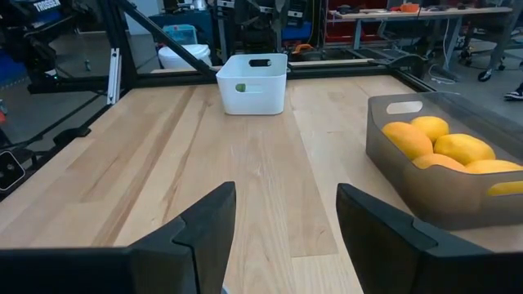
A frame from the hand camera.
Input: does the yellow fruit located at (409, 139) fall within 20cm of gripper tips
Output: No
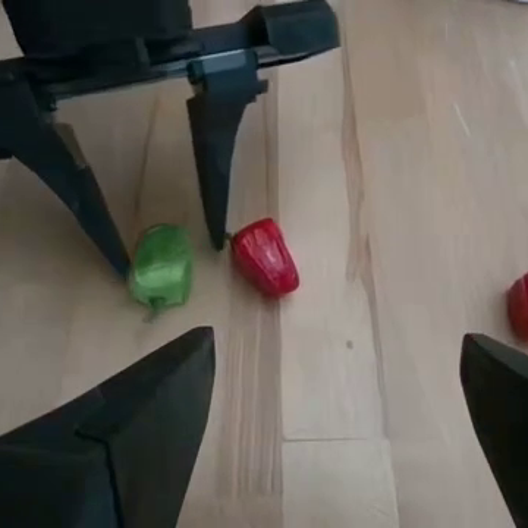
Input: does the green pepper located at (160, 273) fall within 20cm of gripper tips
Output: Yes
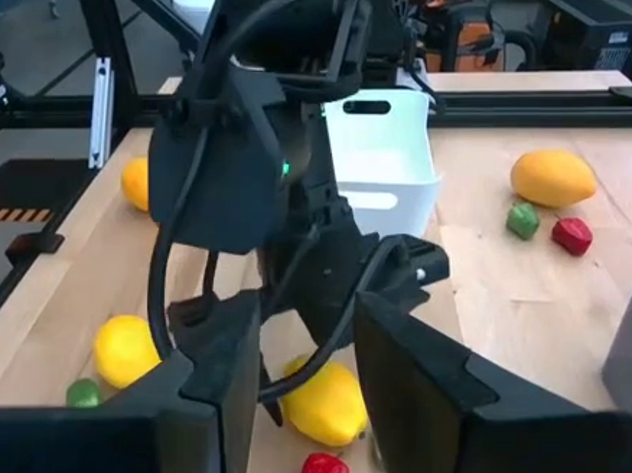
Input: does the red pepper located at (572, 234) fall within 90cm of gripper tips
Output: Yes
